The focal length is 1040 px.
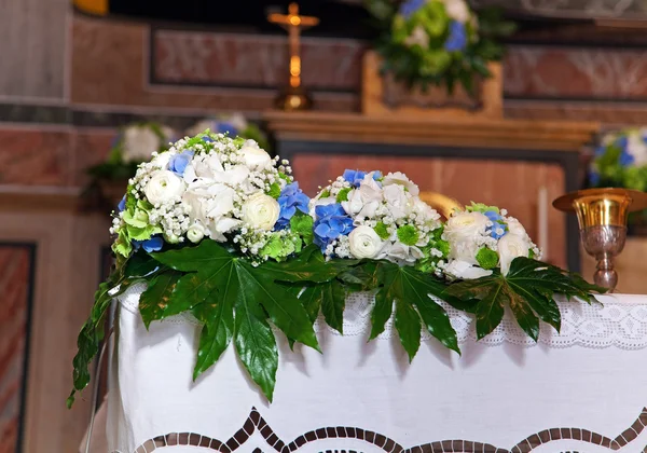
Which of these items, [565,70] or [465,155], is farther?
[565,70]

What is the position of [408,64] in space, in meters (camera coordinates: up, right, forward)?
(0.70, 0.36, 4.46)

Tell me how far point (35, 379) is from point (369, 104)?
76.6 inches

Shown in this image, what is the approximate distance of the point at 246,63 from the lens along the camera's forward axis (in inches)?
202

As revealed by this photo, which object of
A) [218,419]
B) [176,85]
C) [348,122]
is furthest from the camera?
[176,85]

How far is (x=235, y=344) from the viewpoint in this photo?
67.8 inches

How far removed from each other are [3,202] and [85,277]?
512 millimetres

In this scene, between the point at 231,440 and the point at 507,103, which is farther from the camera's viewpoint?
the point at 507,103

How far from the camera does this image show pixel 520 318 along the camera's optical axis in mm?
1781

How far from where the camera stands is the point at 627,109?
5246 millimetres

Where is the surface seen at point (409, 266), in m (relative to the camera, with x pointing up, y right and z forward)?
(-0.07, 0.15, 1.87)

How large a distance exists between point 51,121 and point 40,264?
2.23 feet

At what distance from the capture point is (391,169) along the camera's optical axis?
421 cm

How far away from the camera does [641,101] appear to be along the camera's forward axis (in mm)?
5266

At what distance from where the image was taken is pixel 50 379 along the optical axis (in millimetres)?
4711

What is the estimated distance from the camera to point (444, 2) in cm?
450

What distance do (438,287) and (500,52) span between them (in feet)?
9.59

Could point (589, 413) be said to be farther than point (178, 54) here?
No

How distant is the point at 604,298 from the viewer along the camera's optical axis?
1915mm

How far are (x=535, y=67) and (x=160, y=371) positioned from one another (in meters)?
3.88

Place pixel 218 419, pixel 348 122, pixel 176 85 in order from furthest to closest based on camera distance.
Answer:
pixel 176 85
pixel 348 122
pixel 218 419

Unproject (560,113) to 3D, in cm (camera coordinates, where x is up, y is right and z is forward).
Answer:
(56, 118, 518)

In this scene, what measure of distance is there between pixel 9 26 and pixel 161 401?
11.8ft
